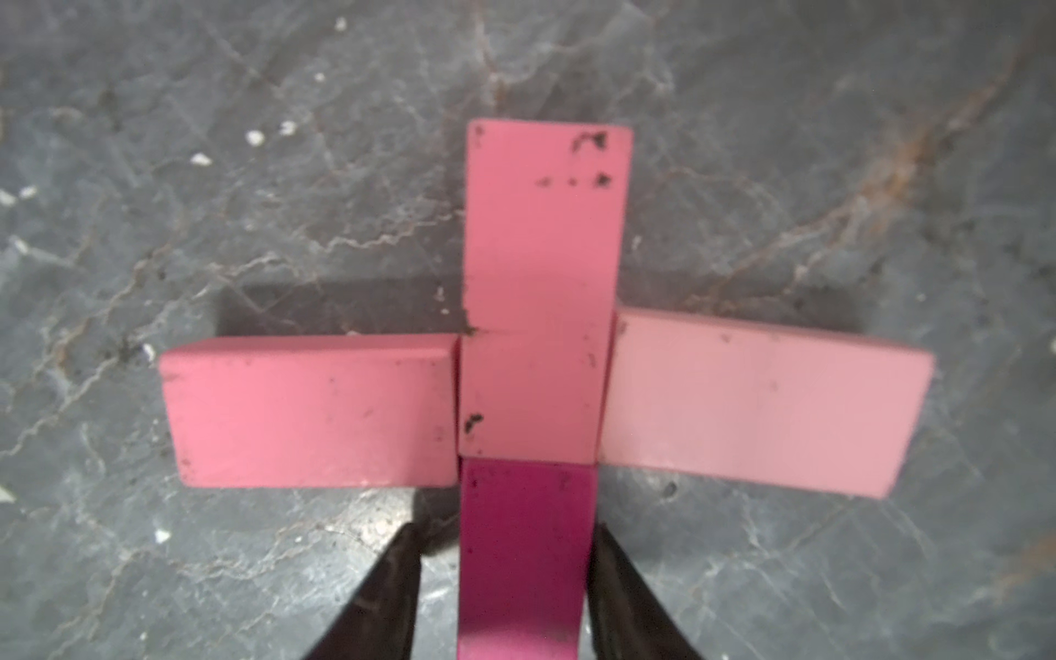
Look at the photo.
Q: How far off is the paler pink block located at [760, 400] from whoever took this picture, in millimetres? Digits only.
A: 73
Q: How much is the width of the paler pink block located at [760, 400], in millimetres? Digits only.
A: 30
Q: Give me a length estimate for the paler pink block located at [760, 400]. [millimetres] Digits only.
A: 61
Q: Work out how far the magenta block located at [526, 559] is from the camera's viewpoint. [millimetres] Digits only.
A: 80
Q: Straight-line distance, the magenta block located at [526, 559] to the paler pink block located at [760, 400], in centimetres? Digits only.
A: 5.7
